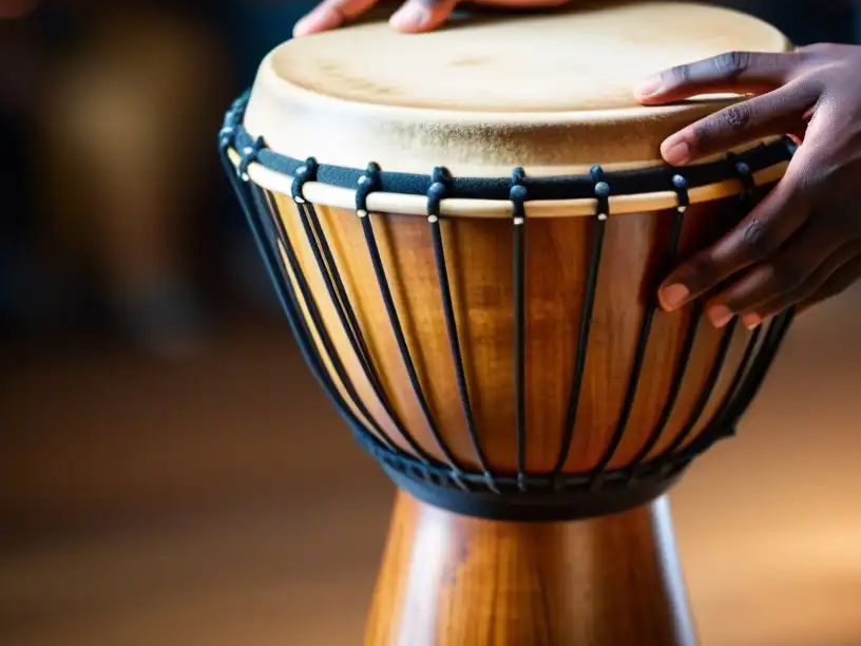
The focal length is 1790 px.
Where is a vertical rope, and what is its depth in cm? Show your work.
Position in the image: (393, 314)
Opposite edges: (360, 177), (460, 485)
Size in the image = sqrt((460 - 360)**2 + (485 - 177)**2) = 324 px
Physical size ~ 19.6 cm
Depth = focal length * physical size / size in the image = 1790 * 19.6 / 324 = 108.3 cm
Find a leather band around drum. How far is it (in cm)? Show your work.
Position in the image: (497, 185)
Opposite edges: (225, 146), (782, 163)
Size in the image = sqrt((782 - 225)**2 + (163 - 146)**2) = 557 px
Physical size ~ 32.9 cm
Depth = focal length * physical size / size in the image = 1790 * 32.9 / 557 = 105.7 cm
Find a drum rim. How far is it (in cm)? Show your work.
Position in the image: (499, 189)
Opposite edges: (240, 176), (780, 176)
Size in the image = 780 - 240 = 540 px
Physical size ~ 31.6 cm
Depth = focal length * physical size / size in the image = 1790 * 31.6 / 540 = 104.7 cm
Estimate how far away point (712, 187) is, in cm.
106.7
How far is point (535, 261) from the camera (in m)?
1.069
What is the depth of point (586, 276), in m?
1.076
